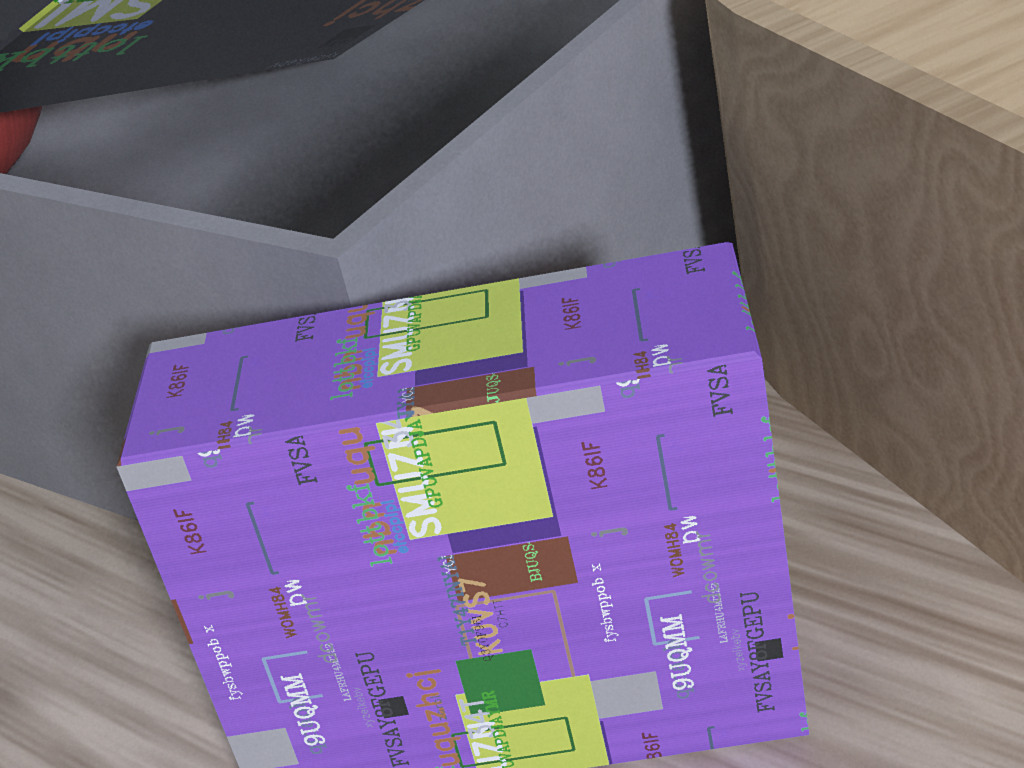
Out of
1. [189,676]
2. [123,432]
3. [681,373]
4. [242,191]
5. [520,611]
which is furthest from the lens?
[242,191]

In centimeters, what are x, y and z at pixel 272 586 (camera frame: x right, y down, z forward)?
(-3.3, 2.8, 23.8)

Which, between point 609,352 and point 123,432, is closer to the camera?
point 609,352

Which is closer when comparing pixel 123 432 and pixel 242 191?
pixel 123 432

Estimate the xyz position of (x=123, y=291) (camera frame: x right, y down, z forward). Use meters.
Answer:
(-0.066, -0.016, 0.289)

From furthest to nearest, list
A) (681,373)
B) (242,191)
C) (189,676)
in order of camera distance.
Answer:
(242,191) > (189,676) > (681,373)

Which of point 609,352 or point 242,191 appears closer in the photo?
point 609,352

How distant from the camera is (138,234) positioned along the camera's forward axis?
0.909 ft

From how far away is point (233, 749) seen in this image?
256 millimetres

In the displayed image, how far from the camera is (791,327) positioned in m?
0.31

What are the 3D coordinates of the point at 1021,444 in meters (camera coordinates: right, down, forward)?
(0.078, 0.009, 0.260)

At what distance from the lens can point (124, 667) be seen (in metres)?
0.30

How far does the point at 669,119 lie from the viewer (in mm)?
323

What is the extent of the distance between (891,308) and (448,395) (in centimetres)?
9.0

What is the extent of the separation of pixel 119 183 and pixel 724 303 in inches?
10.42

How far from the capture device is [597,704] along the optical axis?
0.25m

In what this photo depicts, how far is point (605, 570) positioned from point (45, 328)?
0.420 feet

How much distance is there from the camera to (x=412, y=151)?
17.17 inches

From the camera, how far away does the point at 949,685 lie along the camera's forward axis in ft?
0.86

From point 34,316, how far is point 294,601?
0.10m

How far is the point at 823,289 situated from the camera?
11.63 inches

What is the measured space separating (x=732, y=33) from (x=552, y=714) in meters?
0.12

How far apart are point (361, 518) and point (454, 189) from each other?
0.06m
